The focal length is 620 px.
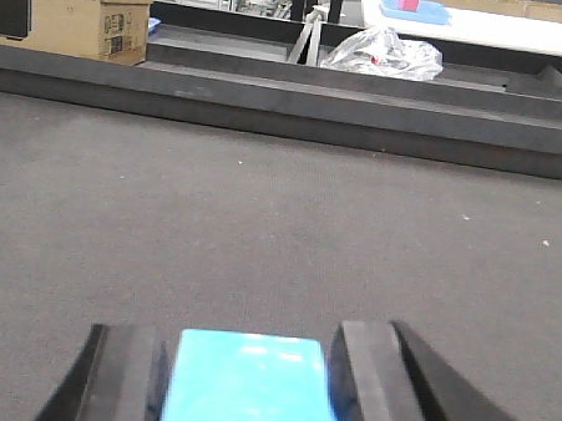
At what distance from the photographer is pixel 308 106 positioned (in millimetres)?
905

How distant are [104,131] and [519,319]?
23.12 inches

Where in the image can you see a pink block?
(409, 0)

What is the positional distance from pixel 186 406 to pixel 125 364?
0.050 feet

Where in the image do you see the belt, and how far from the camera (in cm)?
[223,209], 72.5 cm

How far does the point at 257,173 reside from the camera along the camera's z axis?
2.689 feet

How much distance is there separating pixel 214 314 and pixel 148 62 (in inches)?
28.24

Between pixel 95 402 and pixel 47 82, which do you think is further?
pixel 47 82

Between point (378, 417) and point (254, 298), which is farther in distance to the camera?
point (254, 298)

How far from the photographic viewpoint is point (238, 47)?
1.64 meters

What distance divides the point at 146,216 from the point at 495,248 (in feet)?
1.32

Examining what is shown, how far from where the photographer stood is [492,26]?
6.603ft

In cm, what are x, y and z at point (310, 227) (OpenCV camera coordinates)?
(3.4, 2.0, 71.8)

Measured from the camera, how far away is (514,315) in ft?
2.04

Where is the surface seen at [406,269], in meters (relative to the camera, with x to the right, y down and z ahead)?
(0.133, 0.063, 0.668)

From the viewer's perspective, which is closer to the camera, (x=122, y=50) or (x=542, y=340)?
(x=542, y=340)

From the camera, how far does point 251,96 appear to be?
907 millimetres

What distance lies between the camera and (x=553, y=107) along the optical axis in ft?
3.52

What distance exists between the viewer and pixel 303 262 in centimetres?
65.3

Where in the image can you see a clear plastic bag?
(384, 51)

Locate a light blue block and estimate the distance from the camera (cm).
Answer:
(244, 401), 9.8 cm
